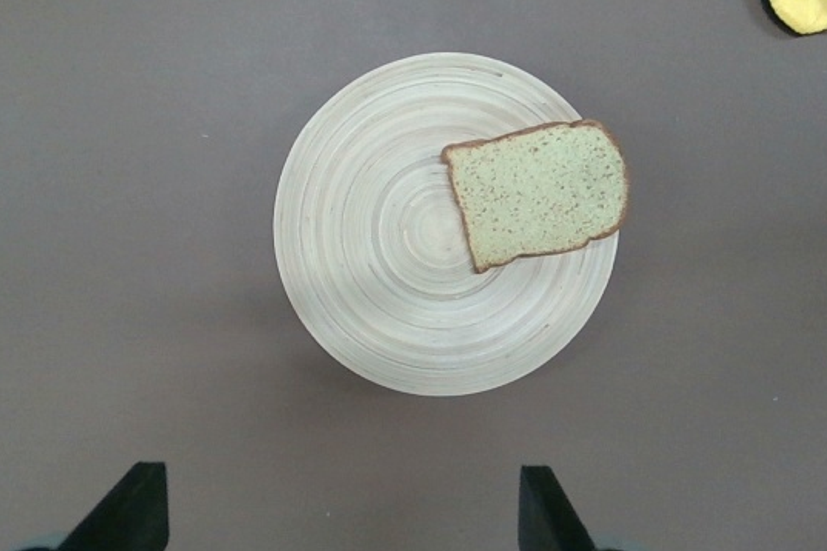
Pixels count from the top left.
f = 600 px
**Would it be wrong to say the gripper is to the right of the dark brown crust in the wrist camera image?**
yes

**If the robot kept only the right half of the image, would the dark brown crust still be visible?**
yes

